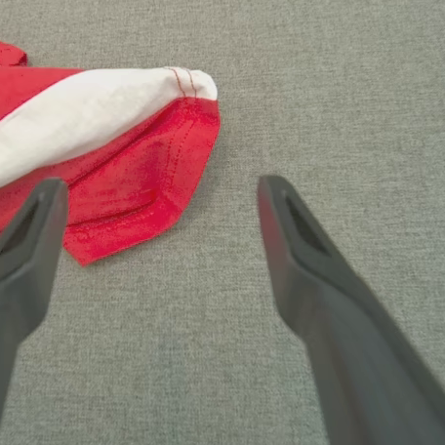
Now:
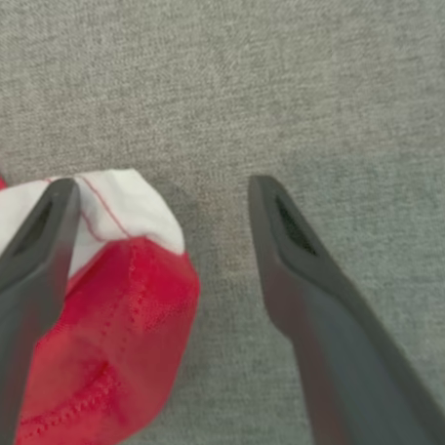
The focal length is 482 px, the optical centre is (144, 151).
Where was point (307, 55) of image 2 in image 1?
[281, 68]
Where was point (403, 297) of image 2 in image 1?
[322, 179]
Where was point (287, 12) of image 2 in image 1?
[273, 50]
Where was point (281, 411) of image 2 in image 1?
[253, 234]
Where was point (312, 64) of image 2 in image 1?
[283, 72]
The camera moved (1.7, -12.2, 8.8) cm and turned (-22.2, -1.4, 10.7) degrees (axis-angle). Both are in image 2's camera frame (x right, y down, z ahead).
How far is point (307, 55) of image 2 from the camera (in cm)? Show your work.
In image 1: (281, 68)
Lens distortion: small
Corrected for the turn = (281, 68) rotated by (22.2, 1.4, -10.7) degrees = (278, -183)
Shift in y = -183 - 55 = -238 px
Pixels from centre = -183 - 151 = -334 px
Depth = (focal length * move down - pixels from centre * move ahead) / shift = (482 * (-12.2) - (-334) * 8.8) / (-238) = (-5880.4 - (-2939.2)) / (-238) = -2941.2 / (-238) = 12.4 cm
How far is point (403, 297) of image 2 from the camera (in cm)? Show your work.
In image 1: (322, 179)
Lens distortion: small
Corrected for the turn = (322, 179) rotated by (22.2, 1.4, -10.7) degrees = (332, -52)
Shift in y = -52 - 297 = -349 px
Pixels from centre = -52 - 151 = -203 px
Depth = (focal length * move down - pixels from centre * move ahead) / shift = (482 * (-12.2) - (-203) * 8.8) / (-349) = (-5880.4 - (-1786.4)) / (-349) = -4094 / (-349) = 11.7 cm
